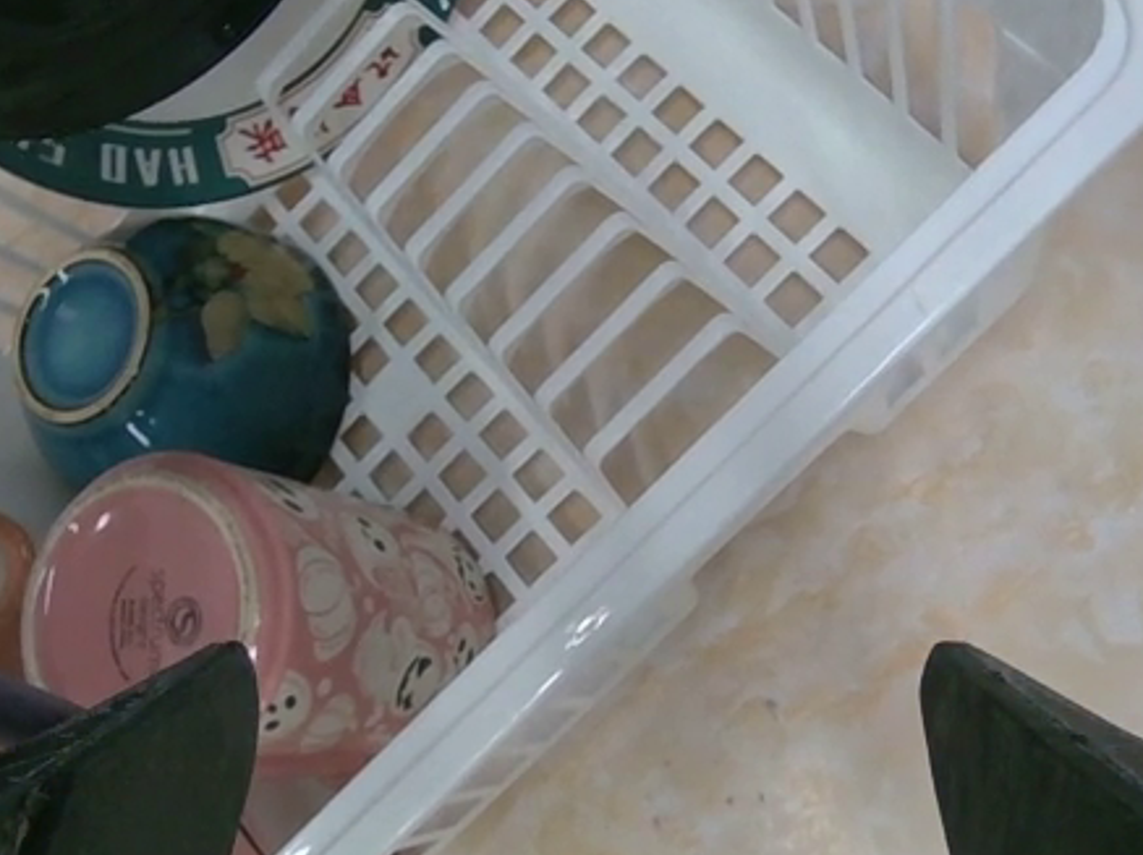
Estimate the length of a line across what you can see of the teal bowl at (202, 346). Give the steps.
Real size ≈ 11.1 cm
Edge pixels: (14, 358), (349, 343)
Size in pixels = sqrt((349 - 14)^2 + (358 - 343)^2) = 335 px
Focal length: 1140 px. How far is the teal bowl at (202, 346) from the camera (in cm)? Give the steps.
Depth = focal length * real size / size in pixels = 1140 * 11.1 / 335 = 37.8 cm
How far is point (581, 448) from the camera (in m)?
0.384
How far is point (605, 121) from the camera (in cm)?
40.4
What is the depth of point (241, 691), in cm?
14.1
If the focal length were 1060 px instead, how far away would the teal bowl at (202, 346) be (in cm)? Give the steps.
Depth = focal length * real size / size in pixels = 1060 * 11.1 / 335 = 35.1 cm
